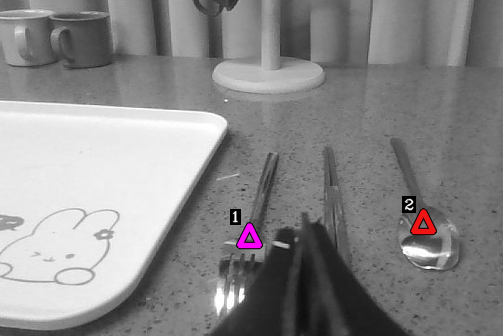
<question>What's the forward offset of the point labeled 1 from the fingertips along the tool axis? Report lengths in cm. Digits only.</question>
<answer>13.8</answer>
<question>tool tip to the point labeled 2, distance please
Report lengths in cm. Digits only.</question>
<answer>20.2</answer>
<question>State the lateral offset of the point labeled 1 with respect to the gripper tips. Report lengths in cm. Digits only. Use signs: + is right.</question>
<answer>-3.1</answer>
